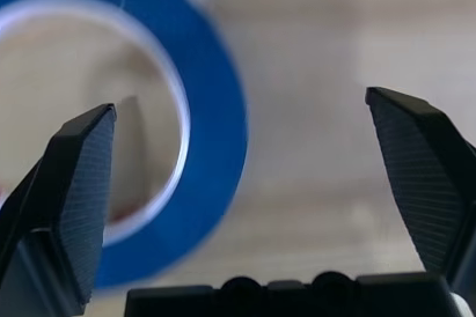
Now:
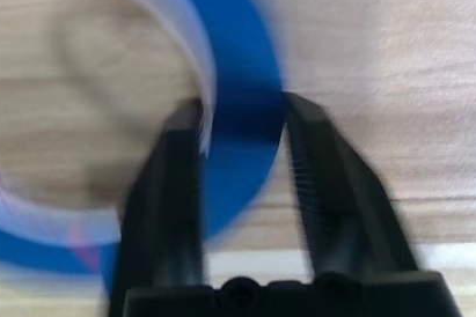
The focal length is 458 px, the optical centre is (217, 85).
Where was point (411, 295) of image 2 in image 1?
on the gripper
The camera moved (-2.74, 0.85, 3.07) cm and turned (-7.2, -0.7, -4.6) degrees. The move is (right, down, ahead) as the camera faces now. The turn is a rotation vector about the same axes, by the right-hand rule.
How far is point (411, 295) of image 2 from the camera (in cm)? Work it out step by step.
Match in image 1: it moves with the camera, so can't triangulate
Depth by eye ≈ 6.3 cm
